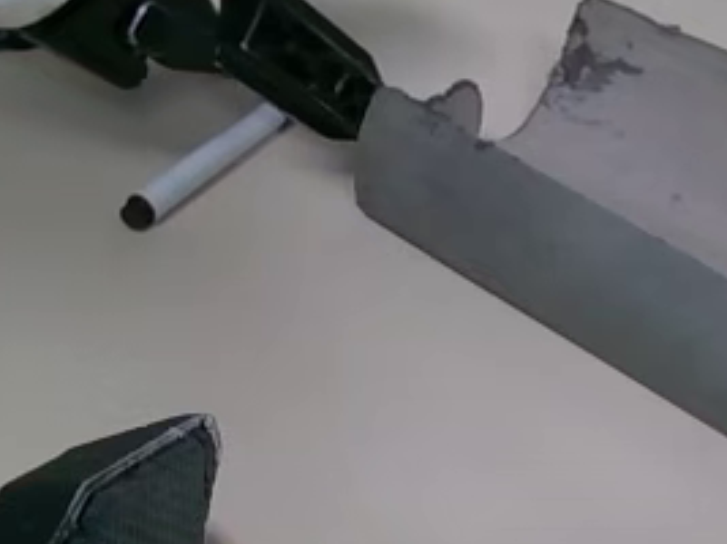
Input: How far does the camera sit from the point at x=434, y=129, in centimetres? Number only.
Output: 29.6
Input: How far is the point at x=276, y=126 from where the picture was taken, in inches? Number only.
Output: 14.3
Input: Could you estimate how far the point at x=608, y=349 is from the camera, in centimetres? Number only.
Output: 28.1
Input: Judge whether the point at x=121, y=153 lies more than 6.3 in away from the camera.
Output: Yes
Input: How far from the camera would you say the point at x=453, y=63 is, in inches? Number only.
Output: 16.2
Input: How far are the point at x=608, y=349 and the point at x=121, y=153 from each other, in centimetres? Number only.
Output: 16.5
